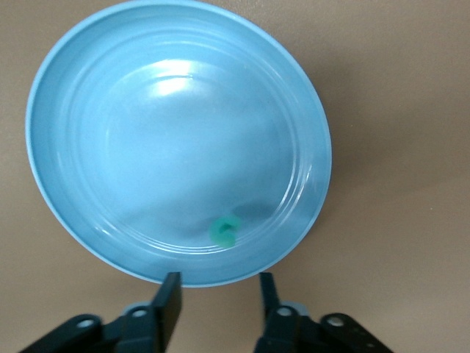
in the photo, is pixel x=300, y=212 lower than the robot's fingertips no
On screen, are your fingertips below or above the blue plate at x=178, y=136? below
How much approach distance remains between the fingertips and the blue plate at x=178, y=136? roughly 4.2 cm
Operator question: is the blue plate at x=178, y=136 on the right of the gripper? no
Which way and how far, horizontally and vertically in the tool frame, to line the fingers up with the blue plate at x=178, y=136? left by 3.0 cm, up by 8.9 cm
